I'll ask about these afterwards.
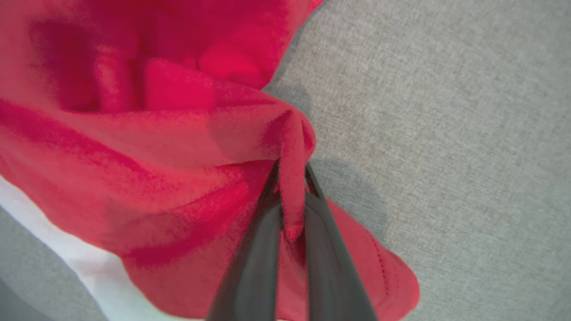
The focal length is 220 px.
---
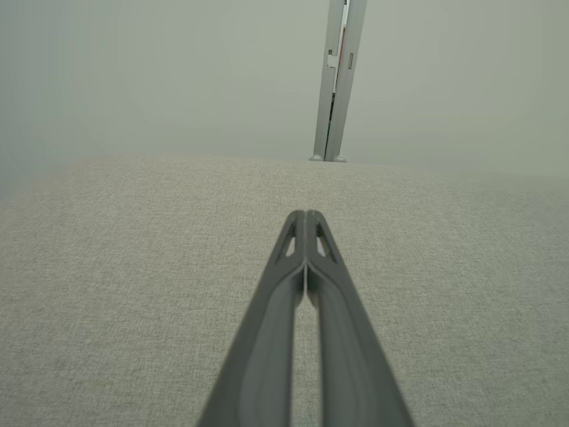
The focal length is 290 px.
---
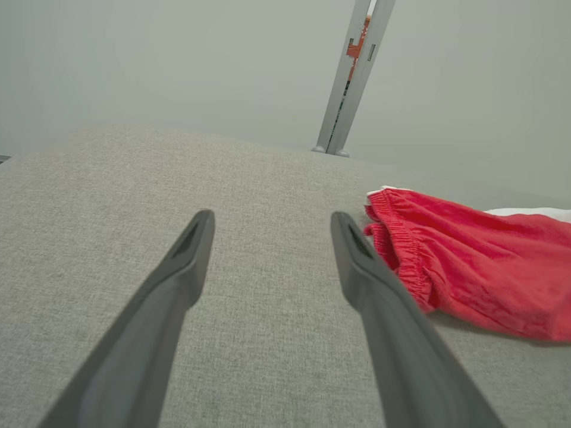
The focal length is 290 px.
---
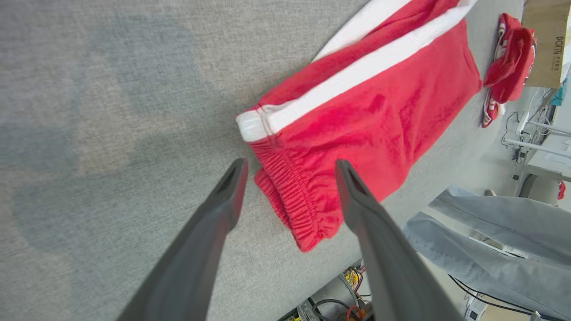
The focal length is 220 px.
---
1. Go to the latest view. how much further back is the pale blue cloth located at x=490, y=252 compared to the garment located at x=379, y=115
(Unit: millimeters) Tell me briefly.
409 mm behind.
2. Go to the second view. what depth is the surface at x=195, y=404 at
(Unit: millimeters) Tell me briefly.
The surface at x=195, y=404 sits about 176 mm away.
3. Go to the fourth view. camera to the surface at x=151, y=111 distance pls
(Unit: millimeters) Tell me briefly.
Around 124 mm.
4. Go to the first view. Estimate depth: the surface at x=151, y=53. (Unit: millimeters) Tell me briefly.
106 mm, roughly.
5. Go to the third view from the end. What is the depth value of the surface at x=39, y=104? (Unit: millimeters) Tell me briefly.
Roughly 694 mm from the viewpoint.
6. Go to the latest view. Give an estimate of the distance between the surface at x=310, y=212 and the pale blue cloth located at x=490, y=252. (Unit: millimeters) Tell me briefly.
I'd say 779 mm.
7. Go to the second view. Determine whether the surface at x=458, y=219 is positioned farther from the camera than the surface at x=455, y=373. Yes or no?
yes
